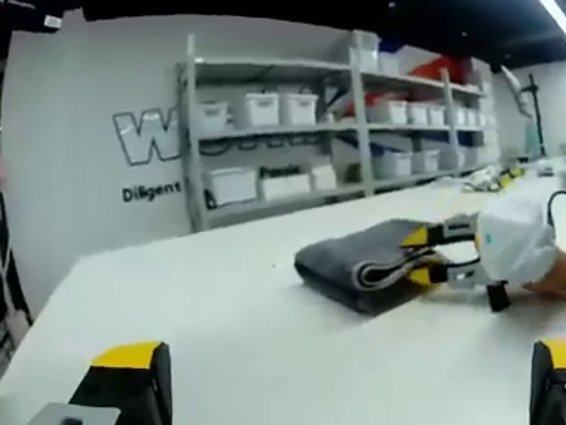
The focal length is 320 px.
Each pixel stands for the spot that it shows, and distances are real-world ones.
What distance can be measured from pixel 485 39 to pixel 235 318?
5138 millimetres

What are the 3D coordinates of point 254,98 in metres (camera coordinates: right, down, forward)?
(-0.236, -0.847, 2.273)

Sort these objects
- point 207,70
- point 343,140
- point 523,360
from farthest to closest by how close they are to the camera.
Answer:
point 343,140
point 207,70
point 523,360

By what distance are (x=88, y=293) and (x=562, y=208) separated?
3.778ft

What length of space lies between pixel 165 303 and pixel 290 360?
10.89 inches

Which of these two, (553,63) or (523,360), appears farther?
(553,63)

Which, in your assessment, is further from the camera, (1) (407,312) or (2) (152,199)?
(2) (152,199)

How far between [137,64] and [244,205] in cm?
165.3

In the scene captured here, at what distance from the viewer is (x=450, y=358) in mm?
222

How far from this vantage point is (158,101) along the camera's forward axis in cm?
257.8

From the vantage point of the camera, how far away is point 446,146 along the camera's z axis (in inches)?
147.30

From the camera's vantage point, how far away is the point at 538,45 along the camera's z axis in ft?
11.118

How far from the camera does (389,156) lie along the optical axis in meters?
3.171

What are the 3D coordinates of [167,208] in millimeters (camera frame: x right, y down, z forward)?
(-1050, -30, 2709)

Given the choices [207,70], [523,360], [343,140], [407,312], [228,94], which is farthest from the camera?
[343,140]

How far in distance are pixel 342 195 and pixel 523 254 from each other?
10.220ft

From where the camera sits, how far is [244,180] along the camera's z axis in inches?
102.69

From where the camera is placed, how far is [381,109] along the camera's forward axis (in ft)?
9.984

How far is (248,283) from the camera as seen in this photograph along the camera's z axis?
1.717 ft

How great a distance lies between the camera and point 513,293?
0.957 feet

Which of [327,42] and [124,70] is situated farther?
[327,42]

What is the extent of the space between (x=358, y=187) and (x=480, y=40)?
334.4 centimetres

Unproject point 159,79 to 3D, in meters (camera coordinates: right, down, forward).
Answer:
(-1.179, -1.179, 2.558)
